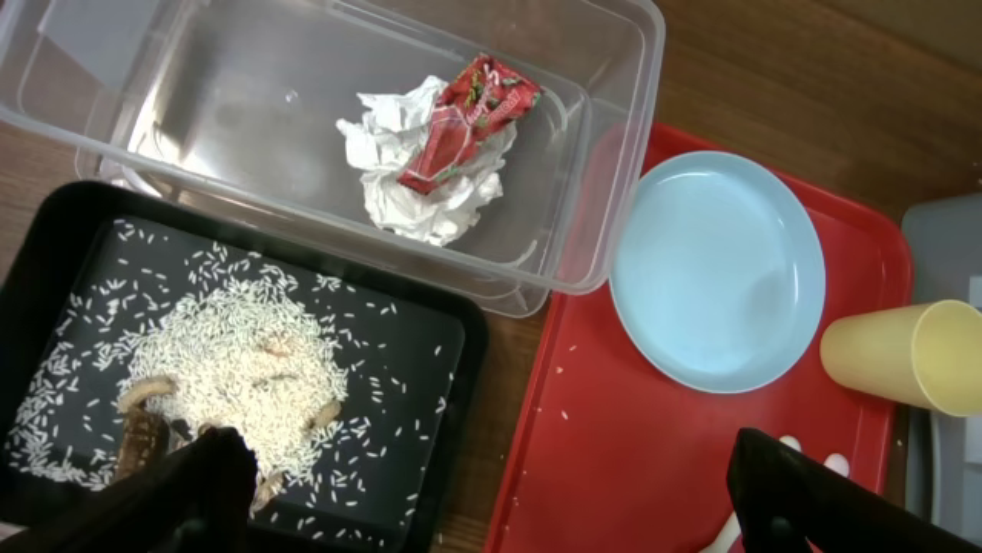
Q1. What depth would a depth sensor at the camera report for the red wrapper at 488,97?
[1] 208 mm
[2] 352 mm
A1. [2] 352 mm

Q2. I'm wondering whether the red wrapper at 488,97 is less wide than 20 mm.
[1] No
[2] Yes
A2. [1] No

